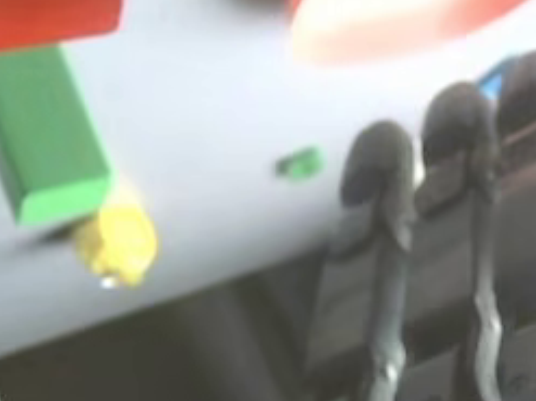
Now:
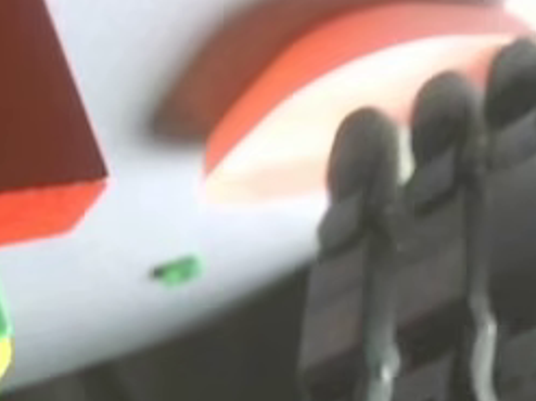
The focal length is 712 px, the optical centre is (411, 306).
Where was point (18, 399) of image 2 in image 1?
[177, 307]
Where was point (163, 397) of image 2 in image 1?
[308, 304]
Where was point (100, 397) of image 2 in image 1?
[252, 305]
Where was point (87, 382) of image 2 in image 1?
[239, 291]
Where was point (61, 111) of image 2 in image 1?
out of view
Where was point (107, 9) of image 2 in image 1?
out of view
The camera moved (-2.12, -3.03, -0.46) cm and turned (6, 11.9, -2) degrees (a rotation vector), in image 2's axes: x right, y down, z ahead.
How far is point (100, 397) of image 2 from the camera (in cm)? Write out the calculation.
Match in image 1: (252, 305)
Lens distortion: small
Corrected for the turn = (252, 305) rotated by (-6, -11.9, 2) degrees = (84, 374)
Disparity in y = 374 - 397 = -23 px
Pixels from centre = 374 - 306 = 68 px
Depth = (focal length * move down - pixels from centre * move ahead) / disparity = (712 * (-3.03) - 68 * (-0.46)) / (-23) = (-2157.36 - (-31.28)) / (-23) = -2126.08 / (-23) = 92.4 cm
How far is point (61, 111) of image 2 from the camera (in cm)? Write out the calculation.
Match in image 1: out of view, so can't triangulate
Estimated depth: about 12.5 cm
